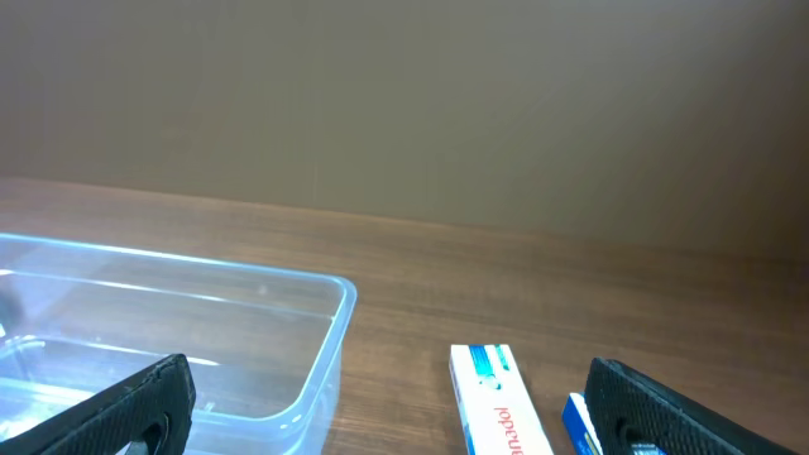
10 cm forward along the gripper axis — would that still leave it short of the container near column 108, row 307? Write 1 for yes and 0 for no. 1
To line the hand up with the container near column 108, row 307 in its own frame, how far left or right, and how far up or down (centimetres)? 23.7 cm to the left / 12.4 cm down
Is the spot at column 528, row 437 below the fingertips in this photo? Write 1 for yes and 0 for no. 1
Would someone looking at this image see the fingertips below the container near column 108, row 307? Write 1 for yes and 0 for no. 1
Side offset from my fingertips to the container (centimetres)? 23.7 cm to the left
